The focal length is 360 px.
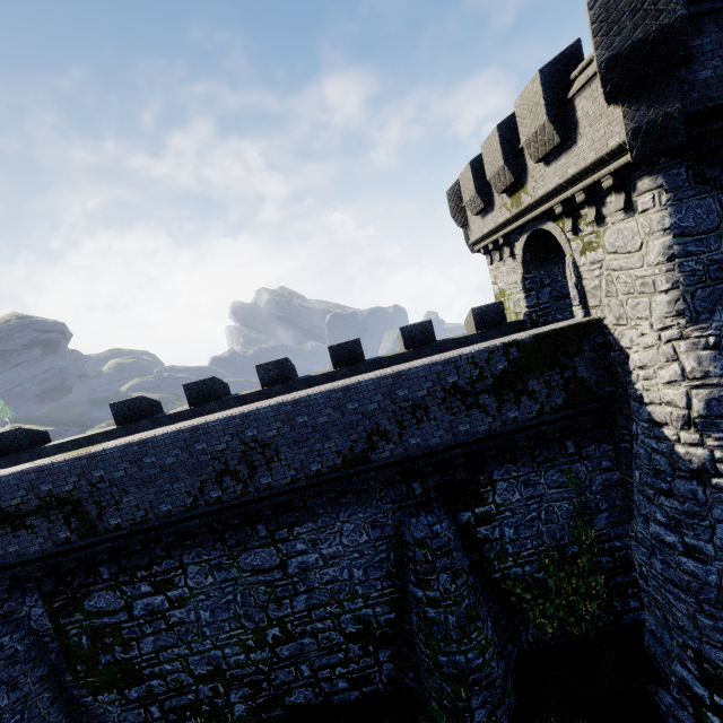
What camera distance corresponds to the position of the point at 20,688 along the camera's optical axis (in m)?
10.6

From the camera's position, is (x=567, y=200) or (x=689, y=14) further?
(x=567, y=200)

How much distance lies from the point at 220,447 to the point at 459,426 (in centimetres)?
697

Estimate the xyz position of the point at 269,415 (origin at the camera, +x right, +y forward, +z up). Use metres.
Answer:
(-2.65, 10.39, -1.54)

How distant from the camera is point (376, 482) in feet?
36.9

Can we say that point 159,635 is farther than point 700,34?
Yes

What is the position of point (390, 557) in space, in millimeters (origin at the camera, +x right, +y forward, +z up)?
(916, 11500, -6235)

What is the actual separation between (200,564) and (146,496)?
111 inches

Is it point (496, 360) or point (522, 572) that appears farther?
point (522, 572)

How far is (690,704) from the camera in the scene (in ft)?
31.0

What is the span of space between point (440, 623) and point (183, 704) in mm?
8904

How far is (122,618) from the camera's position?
11328 millimetres

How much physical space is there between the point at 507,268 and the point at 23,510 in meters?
18.6

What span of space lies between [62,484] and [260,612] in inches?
278

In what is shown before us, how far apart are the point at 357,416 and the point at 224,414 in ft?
12.9

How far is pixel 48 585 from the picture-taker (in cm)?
1095

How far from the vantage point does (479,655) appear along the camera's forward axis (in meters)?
10.1

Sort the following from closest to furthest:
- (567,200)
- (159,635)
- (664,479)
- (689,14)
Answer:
(689,14) → (664,479) → (567,200) → (159,635)

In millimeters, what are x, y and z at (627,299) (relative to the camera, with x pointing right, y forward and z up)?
(6905, 9383, 1598)

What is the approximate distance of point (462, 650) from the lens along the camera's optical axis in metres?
10.0

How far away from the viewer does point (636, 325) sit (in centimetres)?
931

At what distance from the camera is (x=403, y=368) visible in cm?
1045

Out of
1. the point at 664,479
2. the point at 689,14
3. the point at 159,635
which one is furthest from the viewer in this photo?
the point at 159,635
